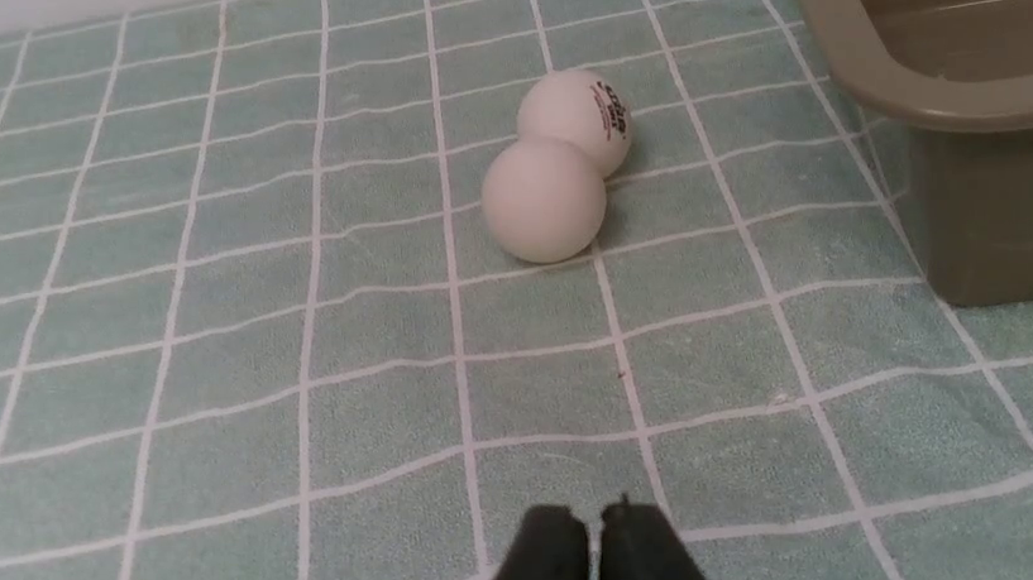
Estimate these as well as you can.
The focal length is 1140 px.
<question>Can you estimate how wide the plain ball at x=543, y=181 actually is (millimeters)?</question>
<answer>~40 millimeters</answer>
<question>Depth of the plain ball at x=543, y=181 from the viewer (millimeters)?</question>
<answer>~352 millimeters</answer>
